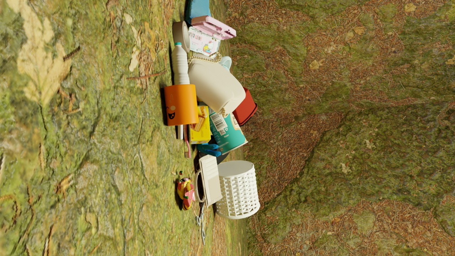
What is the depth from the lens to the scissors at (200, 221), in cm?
107.5
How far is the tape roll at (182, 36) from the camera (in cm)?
100.2
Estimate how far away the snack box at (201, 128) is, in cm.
100.0
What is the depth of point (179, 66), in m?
0.891
